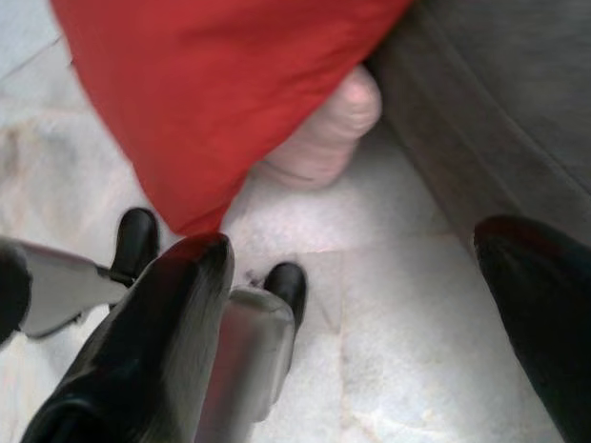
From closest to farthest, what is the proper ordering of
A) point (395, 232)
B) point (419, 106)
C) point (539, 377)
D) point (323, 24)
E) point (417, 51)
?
point (539, 377)
point (323, 24)
point (417, 51)
point (419, 106)
point (395, 232)

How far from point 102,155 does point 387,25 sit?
1.936 feet

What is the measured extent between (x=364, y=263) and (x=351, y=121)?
0.310 m

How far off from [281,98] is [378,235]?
0.381m

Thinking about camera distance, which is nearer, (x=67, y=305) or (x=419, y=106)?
(x=419, y=106)

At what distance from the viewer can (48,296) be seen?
15.71 inches

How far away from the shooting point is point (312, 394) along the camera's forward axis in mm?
655

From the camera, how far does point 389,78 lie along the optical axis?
346 mm

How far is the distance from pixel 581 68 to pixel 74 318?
0.532 m

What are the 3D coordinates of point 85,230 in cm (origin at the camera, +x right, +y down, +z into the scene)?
(-37.7, 1.5, 68.4)

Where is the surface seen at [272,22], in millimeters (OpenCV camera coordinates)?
(-16, -131, 252)

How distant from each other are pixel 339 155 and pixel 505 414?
51.9 centimetres

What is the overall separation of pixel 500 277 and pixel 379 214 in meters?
0.564

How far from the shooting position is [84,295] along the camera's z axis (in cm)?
45.9

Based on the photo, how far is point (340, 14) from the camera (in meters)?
0.239

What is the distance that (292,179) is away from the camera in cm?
56.3

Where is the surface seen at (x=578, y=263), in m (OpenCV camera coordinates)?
(0.050, 0.007, 0.069)

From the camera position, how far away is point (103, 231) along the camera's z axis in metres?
0.682

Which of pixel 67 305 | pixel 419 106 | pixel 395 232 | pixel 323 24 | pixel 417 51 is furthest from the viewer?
pixel 395 232

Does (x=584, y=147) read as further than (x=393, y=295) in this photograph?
No

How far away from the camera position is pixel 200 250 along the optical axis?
0.273 feet

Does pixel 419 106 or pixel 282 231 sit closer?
pixel 419 106

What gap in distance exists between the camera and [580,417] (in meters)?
0.069
